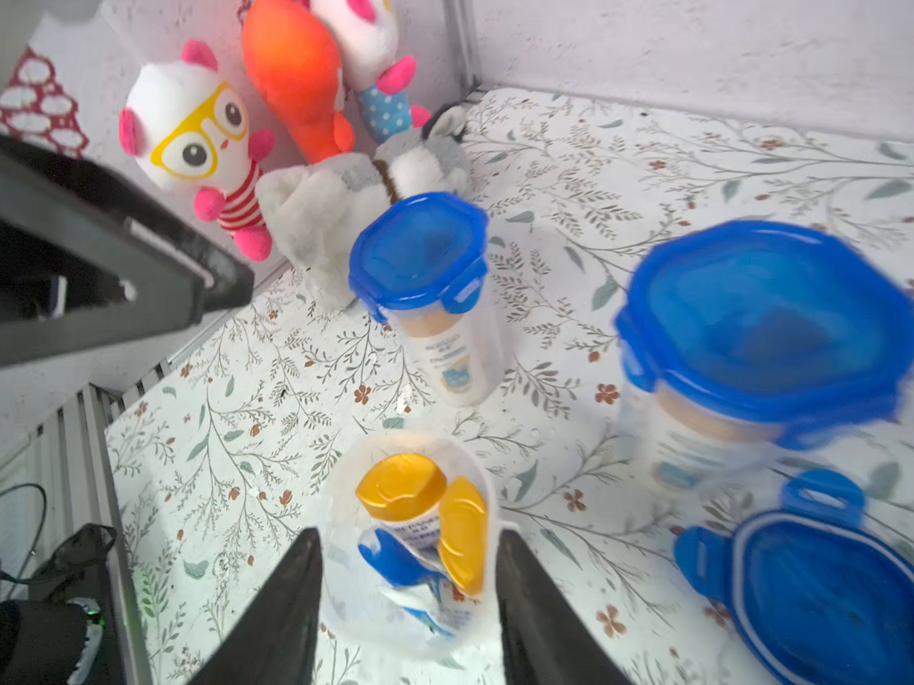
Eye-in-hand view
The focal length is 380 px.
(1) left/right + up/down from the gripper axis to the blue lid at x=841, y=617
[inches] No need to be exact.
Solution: Right: 9 in, down: 5 in
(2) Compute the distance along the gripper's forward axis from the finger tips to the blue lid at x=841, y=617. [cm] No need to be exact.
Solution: 5 cm
